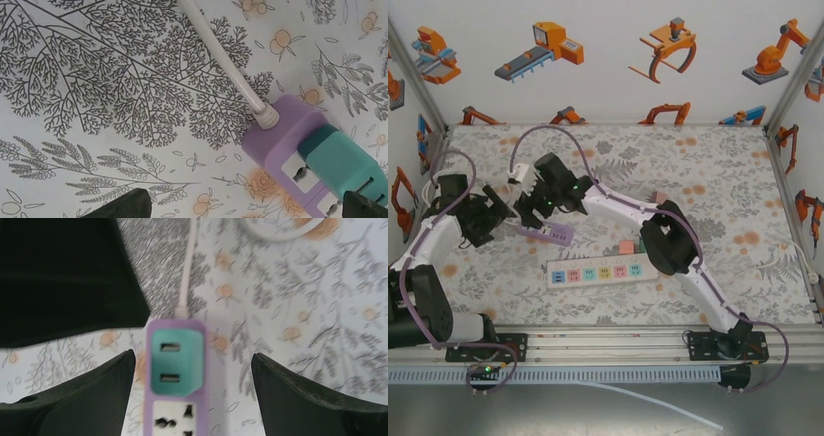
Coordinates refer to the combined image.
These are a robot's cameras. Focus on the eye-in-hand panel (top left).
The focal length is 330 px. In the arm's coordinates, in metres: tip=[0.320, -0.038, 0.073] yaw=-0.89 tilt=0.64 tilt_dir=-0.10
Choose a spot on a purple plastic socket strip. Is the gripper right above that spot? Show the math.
Purple plastic socket strip: pixel (271, 142)
Going straight down, the gripper lands at: (197, 146)
Error right in the picture ≈ 0.036 m
Error up in the picture ≈ 0.005 m
Picture right, in the arm's axes = (cos(yaw), sin(yaw)) = (cos(-0.89), sin(-0.89)) = (0.629, -0.777)
Picture up, in the arm's axes = (-sin(yaw), cos(yaw)) = (0.777, 0.629)
Move = error right × picture right + error up × picture up = 0.036 × (0.629, -0.777) + 0.005 × (0.777, 0.629) = (0.027, -0.025) m
New position = tip + move = (0.320, -0.038) + (0.027, -0.025) = (0.347, -0.063) m
Length of the move = √(0.027² + (-0.025)²) = 0.037 m
Lined up (within 0.02 m)? 0.037 ≥ 0.02, so no
